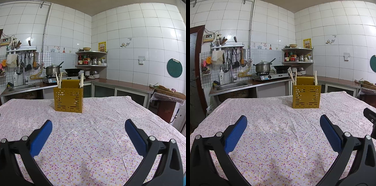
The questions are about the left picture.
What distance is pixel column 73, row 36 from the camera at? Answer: 70.1 inches
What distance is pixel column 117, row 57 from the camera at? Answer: 71.1 inches
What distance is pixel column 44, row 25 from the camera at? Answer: 46.8 inches
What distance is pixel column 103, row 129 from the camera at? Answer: 12.8 inches
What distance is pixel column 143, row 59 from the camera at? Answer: 55.6 inches
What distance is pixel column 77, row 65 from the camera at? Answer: 77.7 inches
